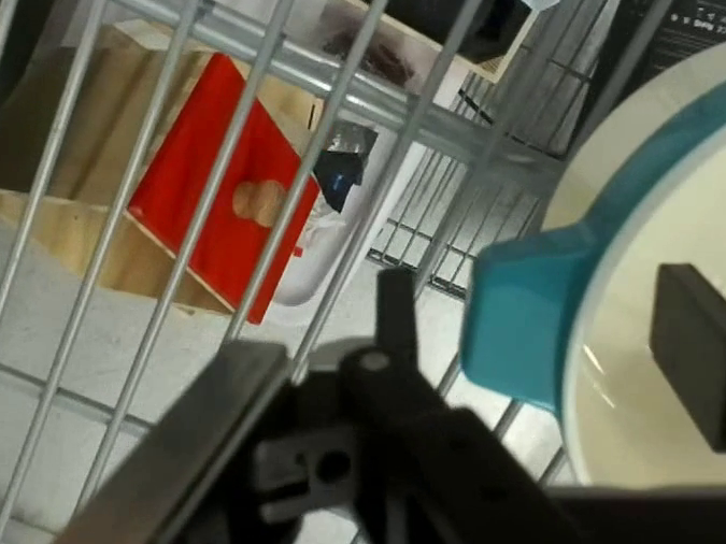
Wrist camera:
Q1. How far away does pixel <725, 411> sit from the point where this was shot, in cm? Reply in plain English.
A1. The camera sees pixel <725, 411> at a depth of 13.3 cm.

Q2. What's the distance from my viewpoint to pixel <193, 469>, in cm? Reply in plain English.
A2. Pixel <193, 469> appears at a camera distance of 10.1 cm.

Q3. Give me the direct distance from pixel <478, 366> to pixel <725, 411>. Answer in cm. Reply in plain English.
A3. The vector from pixel <478, 366> to pixel <725, 411> has a length of 4.9 cm.

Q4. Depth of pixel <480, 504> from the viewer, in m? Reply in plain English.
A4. Seen from the camera, pixel <480, 504> lies at a depth of 0.088 m.

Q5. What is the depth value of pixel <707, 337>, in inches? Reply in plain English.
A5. In this image, the depth of pixel <707, 337> is roughly 5.4 in.

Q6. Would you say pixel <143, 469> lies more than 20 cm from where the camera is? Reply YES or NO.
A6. NO

